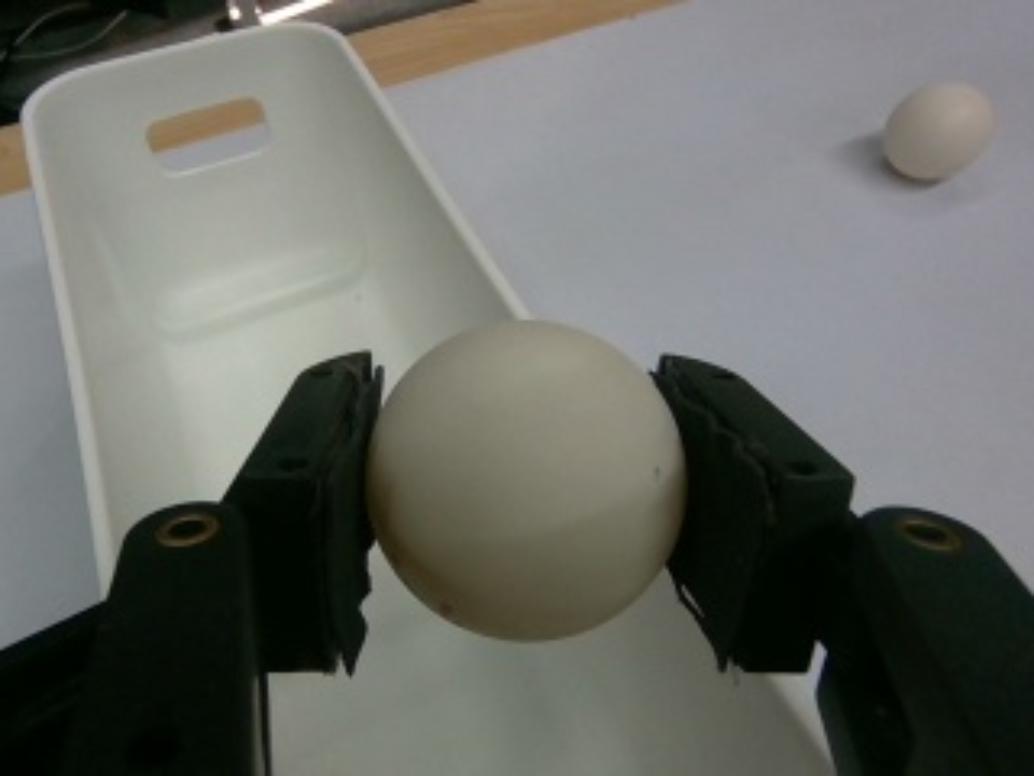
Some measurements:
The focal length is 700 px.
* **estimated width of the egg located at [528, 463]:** 3.9 cm
